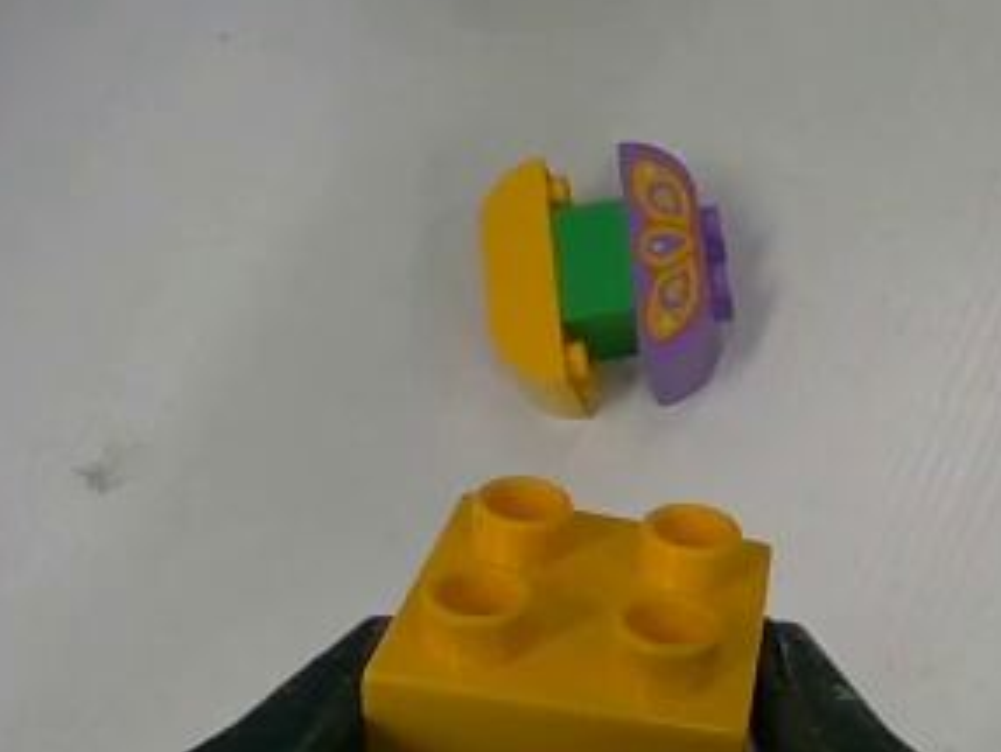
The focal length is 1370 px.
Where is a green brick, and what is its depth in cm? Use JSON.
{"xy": [586, 229], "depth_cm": 35.2}
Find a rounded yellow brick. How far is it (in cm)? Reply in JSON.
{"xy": [687, 543], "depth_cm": 12.3}
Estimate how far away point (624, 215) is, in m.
0.35
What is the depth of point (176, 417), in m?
0.39
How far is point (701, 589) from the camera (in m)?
0.12
